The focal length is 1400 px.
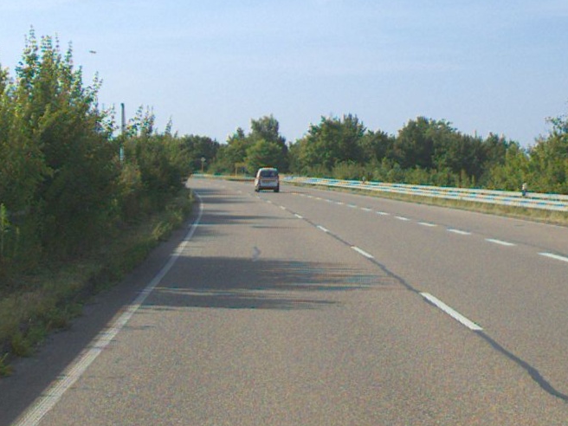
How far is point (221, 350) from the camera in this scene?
12.3 m

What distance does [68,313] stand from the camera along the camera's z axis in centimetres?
1413

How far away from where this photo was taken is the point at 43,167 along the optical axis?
17963mm

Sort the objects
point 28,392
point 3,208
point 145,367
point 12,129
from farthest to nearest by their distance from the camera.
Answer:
point 12,129
point 3,208
point 145,367
point 28,392

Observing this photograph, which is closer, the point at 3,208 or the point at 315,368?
the point at 315,368

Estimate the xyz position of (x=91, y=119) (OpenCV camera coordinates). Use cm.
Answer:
(-294, -137, 2136)

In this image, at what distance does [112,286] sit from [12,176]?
206cm

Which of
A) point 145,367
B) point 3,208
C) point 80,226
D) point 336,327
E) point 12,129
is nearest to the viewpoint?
point 145,367

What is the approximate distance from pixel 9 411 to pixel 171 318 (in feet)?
19.5

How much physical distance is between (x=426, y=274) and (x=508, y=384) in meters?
10.9

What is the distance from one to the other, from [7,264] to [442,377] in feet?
25.3

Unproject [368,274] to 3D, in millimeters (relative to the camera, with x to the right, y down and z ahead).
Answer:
(1281, 881, 21283)

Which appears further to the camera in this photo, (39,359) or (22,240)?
(22,240)

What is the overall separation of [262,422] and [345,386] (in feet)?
5.04

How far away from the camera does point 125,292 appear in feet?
59.3

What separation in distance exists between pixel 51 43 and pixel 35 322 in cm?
1077

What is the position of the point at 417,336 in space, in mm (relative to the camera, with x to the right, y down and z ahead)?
(1265, 1107, 13200)

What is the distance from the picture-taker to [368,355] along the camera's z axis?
39.2ft

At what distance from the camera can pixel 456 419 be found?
345 inches

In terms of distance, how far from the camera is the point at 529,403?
9.45 meters

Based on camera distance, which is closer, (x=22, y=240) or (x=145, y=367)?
(x=145, y=367)

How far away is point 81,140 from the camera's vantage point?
2199 centimetres

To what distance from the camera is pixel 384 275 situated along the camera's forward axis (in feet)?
68.5
